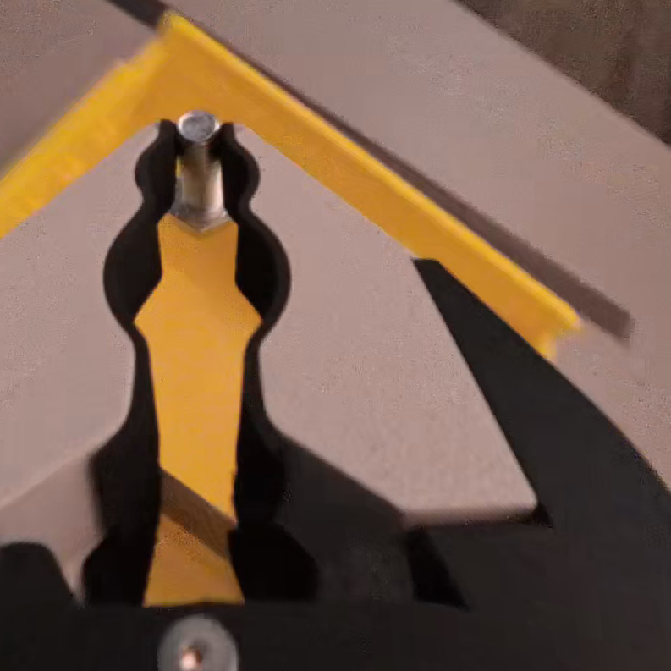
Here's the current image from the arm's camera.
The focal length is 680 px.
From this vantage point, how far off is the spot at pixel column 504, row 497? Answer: Roughly 74 millimetres from the viewpoint.
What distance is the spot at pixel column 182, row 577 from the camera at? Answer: Depth: 309 millimetres.
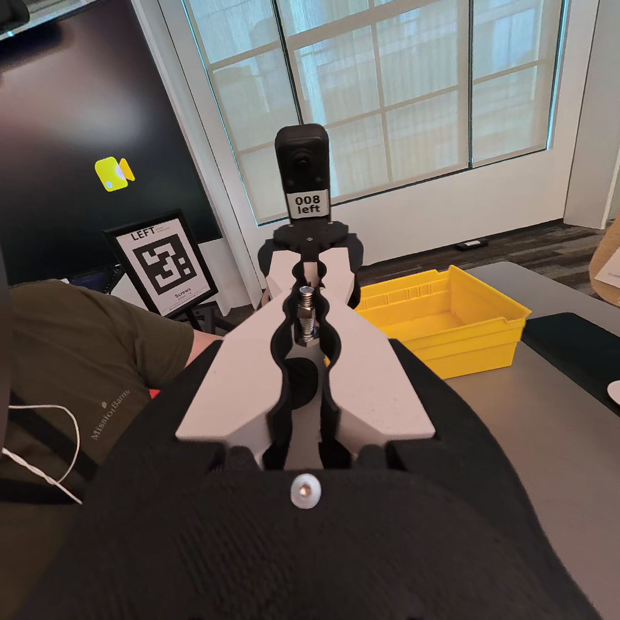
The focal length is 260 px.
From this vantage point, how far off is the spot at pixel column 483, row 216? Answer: Roughly 2769 millimetres from the viewpoint.
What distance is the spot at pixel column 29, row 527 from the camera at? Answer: Depth: 228 millimetres.
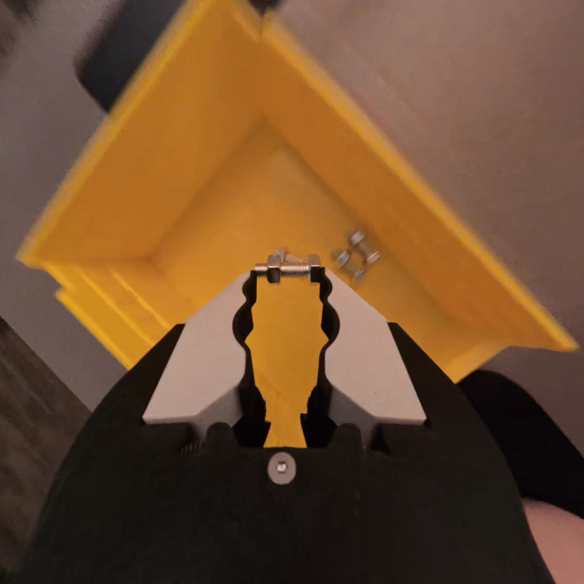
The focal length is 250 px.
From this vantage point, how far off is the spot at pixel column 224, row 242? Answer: Roughly 255 millimetres from the viewpoint.
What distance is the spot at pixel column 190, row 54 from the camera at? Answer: Depth: 146 millimetres.
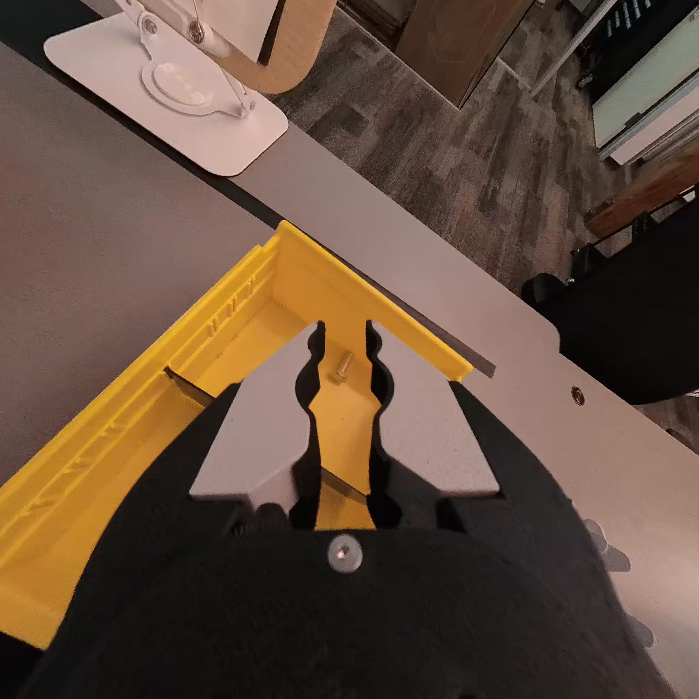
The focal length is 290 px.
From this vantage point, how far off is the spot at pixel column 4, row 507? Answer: Roughly 137 millimetres from the viewpoint.
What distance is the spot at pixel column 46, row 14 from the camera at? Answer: Depth: 326 millimetres.
